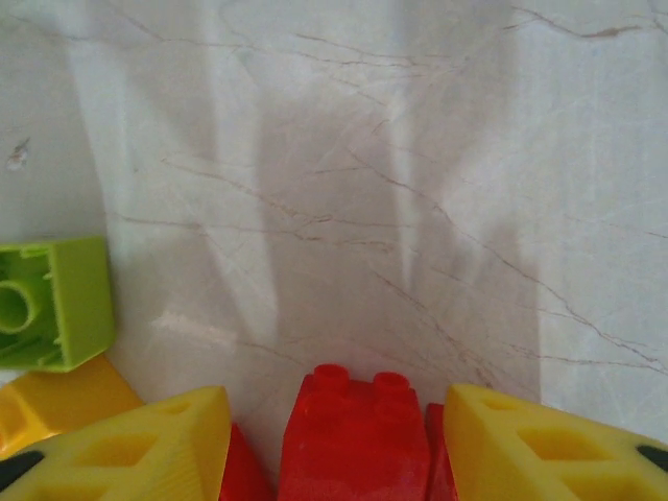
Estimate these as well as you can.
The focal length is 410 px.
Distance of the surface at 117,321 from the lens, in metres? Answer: 0.121 m
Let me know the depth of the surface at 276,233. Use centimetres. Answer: 11.3 cm
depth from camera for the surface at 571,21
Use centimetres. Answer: 9.8 cm
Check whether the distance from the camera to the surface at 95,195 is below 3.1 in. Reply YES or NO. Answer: NO
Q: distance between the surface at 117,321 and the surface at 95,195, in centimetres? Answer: 3.7 cm
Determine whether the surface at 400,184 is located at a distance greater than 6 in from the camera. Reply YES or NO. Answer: NO
